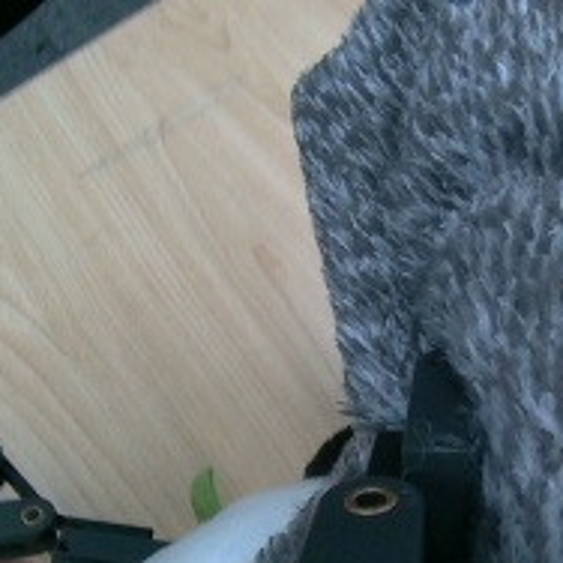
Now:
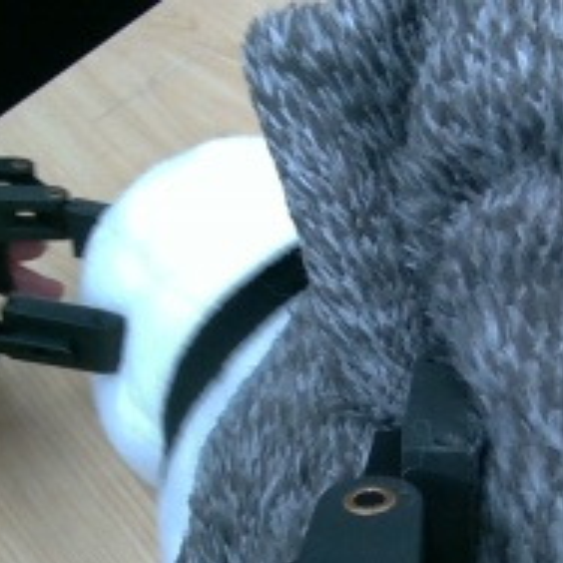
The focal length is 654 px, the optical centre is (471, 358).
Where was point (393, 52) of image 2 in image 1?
moved
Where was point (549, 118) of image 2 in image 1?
moved
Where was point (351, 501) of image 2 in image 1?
on the gripper
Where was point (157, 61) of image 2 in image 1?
[172, 91]
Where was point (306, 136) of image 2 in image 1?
moved
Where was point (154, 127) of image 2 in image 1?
[163, 206]
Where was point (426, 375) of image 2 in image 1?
on the gripper
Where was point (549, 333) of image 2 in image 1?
moved
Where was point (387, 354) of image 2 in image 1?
moved
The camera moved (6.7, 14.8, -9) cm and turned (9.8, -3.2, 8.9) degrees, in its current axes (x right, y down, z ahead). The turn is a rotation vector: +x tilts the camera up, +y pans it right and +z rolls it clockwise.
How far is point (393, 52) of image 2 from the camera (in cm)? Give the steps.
Same point in image 1: it moved, so can't triangulate
Estimated depth: about 9.7 cm
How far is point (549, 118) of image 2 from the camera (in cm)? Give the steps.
Same point in image 1: it moved, so can't triangulate
Estimated depth: about 8.2 cm
